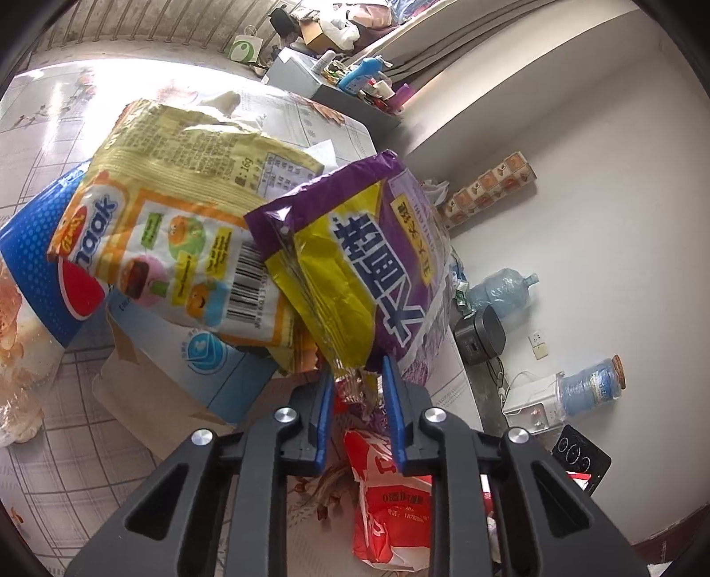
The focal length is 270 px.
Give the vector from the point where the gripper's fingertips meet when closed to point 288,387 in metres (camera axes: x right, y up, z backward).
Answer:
(-0.042, -0.019, -0.028)

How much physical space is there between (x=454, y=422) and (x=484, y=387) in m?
1.49

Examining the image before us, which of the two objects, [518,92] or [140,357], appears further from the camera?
[518,92]

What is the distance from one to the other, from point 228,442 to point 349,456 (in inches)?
4.78

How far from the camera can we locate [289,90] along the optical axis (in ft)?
2.40

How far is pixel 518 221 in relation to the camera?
139.9 centimetres

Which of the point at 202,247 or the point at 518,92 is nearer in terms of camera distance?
the point at 202,247

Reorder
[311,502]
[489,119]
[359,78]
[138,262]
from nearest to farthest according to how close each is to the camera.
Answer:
[138,262], [311,502], [359,78], [489,119]

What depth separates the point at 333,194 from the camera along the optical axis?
0.10 meters

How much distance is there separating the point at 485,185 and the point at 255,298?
1.56 meters

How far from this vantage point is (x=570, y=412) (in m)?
1.11

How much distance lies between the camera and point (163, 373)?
0.11 m

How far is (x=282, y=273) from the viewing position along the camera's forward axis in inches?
3.72

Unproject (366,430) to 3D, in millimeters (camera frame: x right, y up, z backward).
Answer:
(7, -94, -181)

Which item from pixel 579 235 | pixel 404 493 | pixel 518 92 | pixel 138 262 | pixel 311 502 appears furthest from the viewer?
pixel 579 235

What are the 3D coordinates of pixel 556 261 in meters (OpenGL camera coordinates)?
(1.186, 0.227, -1.292)

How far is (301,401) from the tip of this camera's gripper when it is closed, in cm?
5.1

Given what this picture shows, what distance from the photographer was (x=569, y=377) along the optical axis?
1218 millimetres

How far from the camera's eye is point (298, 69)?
0.68 metres

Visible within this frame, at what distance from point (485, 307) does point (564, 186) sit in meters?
0.92

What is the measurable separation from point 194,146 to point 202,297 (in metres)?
0.05

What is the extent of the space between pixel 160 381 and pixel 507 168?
1591 mm

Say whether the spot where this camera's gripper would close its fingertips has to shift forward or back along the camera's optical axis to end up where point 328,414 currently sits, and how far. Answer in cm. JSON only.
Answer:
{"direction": "back", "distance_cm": 5.2}

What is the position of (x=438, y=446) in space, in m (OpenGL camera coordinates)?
(0.023, -0.041, -0.066)

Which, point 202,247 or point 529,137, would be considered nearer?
point 202,247

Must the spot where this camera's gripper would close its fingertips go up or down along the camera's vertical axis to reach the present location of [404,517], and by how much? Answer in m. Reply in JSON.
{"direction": "down", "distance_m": 0.130}

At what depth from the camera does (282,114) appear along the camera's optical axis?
28.0 cm
